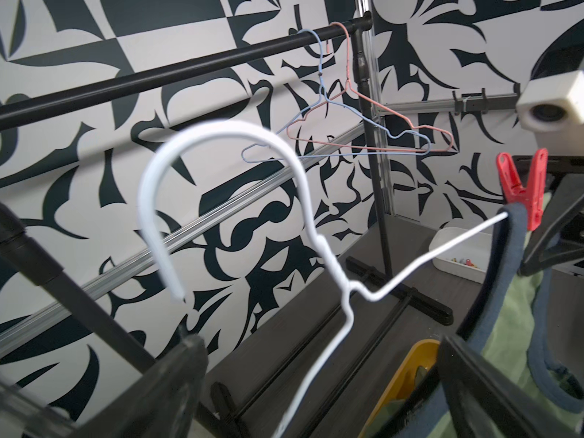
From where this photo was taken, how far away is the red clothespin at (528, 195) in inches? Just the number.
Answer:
7
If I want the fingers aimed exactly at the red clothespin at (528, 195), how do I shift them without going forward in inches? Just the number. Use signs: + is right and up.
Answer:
[+6, +1]
